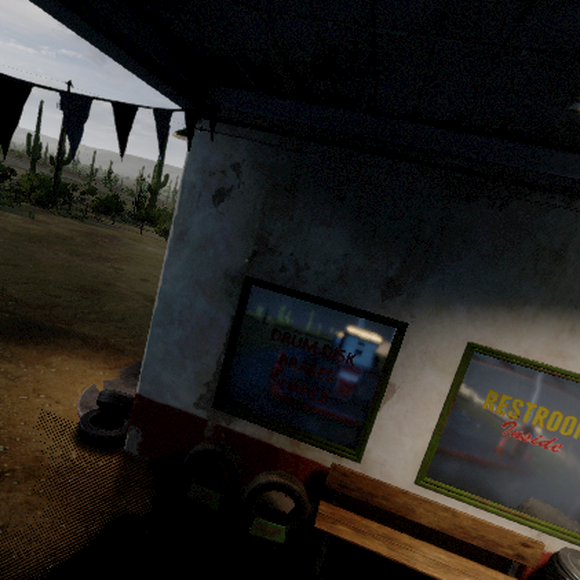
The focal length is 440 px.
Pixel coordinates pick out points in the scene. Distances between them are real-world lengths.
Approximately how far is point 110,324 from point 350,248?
707 cm

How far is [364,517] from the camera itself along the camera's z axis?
4764mm

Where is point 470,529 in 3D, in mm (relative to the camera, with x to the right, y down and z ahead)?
(1751, 2356, 4403)

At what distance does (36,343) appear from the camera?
746cm

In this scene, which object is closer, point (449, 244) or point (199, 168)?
point (449, 244)

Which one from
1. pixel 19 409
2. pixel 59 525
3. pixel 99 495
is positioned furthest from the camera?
pixel 19 409

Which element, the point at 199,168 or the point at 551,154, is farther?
the point at 199,168

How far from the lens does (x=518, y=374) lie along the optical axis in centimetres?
441

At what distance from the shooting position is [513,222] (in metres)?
4.25

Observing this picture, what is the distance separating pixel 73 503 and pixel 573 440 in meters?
4.90

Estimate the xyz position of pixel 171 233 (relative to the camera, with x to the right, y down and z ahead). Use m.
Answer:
(-1.34, -0.63, 4.87)

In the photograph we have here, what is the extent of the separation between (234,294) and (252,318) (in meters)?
0.34

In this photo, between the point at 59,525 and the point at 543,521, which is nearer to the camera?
the point at 59,525

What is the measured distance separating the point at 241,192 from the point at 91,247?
55.7 ft

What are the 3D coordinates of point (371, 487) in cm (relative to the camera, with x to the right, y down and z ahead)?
(82, 204, 455)

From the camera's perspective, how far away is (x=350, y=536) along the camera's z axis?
13.8 feet

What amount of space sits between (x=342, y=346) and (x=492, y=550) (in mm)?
2416

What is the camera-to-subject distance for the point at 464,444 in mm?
4556

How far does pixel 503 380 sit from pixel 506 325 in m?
0.55

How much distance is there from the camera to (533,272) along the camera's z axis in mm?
4262

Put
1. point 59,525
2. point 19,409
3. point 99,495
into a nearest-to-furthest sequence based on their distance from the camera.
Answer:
point 59,525
point 99,495
point 19,409

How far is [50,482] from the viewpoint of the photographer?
4.32 meters

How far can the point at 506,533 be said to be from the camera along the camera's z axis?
172 inches
